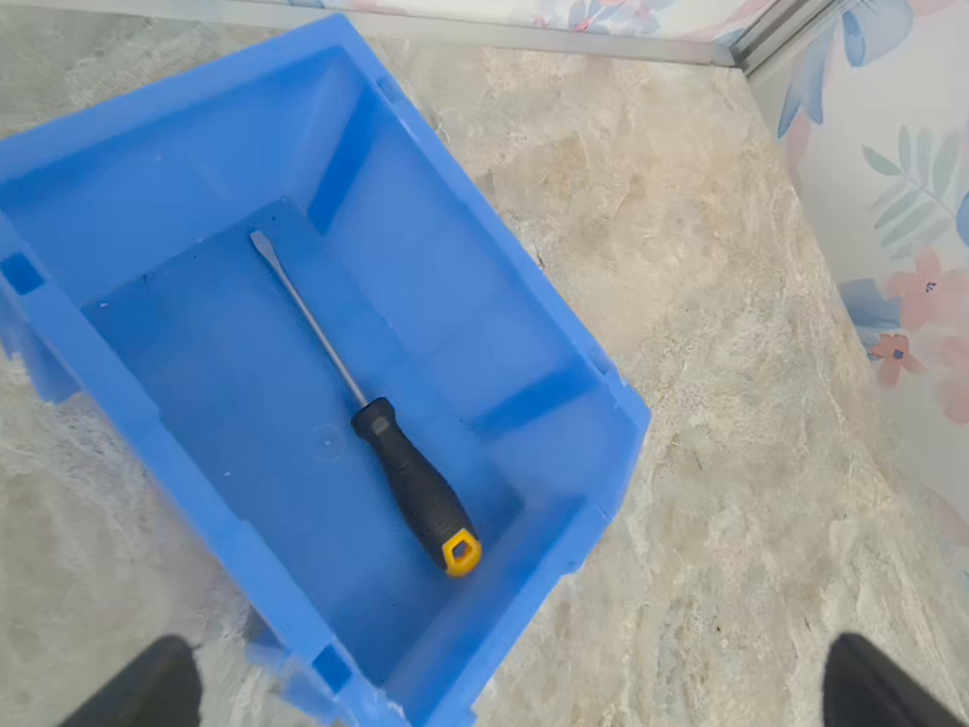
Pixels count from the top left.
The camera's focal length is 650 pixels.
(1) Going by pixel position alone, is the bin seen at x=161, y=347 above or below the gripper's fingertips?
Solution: above
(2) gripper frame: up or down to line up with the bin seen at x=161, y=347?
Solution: down
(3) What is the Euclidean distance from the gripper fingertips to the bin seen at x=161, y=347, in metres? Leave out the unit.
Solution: 0.234
